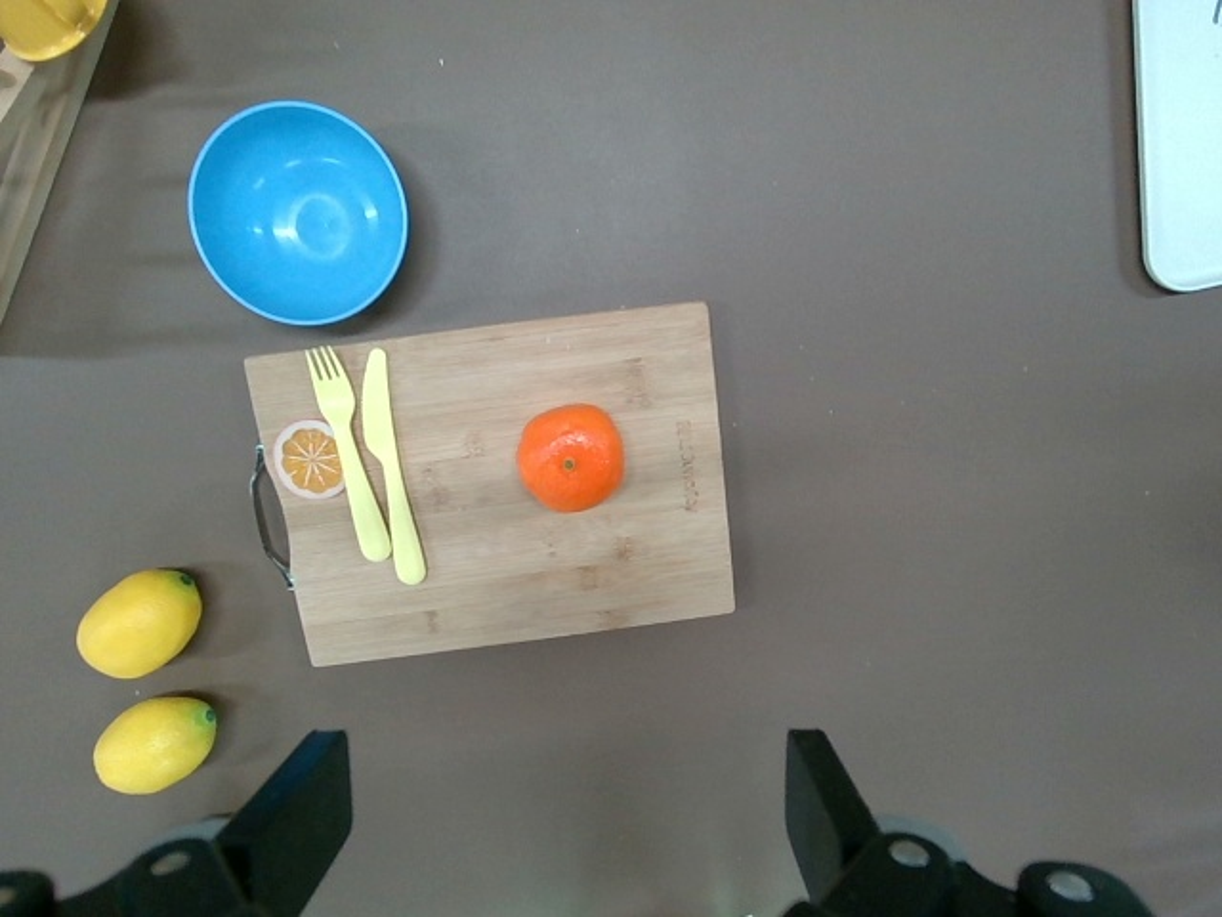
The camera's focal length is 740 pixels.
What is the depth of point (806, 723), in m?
0.605
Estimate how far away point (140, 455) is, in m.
0.535
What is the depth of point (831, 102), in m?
0.516
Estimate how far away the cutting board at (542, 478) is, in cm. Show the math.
Actual size ≈ 32.0 cm
Endpoints: (284, 511), (719, 457)
Apparent size = √((719 − 284)² + (511 − 457)²) = 438 px
Distance = focal length × actual size ÷ apparent size = 740 × 32.0 ÷ 438 = 54.1 cm
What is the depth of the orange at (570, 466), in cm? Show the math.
Actual size ≈ 7.1 cm
Endpoints: (570, 405), (570, 511)
Apparent size = 511 − 405 = 106 px
Distance = focal length × actual size ÷ apparent size = 740 × 7.1 ÷ 106 = 49.6 cm
